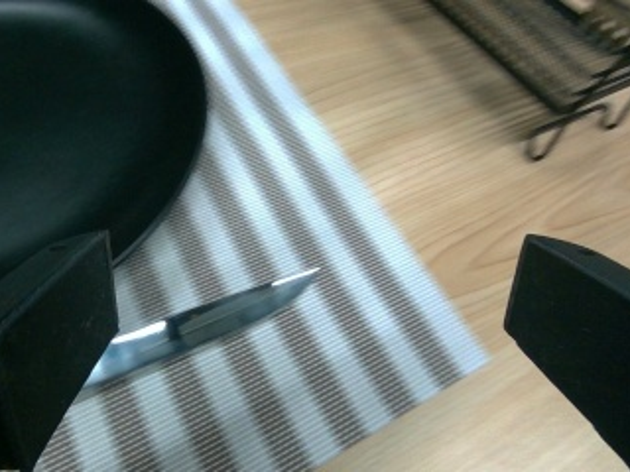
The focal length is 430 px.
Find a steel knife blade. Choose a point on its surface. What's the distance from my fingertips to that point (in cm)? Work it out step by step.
Where the fingertips would meet: at (308, 264), depth ≈ 11.4 cm
Steel knife blade: at (199, 319), depth ≈ 16.3 cm
Forward = object depth − fingertip depth = 16.3 − 11.4 = 4.9 cm
Right of the fingertips ≈ -3.7 cm
Down from the fingertips ≈ 2.4 cm
Total distance = √(forward² + right² + down²) = √(4.9² + (-3.7)² + 2.4²) = 6.6 cm
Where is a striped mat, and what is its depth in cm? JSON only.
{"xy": [327, 295], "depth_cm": 17.6}
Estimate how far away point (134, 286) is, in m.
0.170
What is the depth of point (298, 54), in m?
0.250
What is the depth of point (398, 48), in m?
0.262
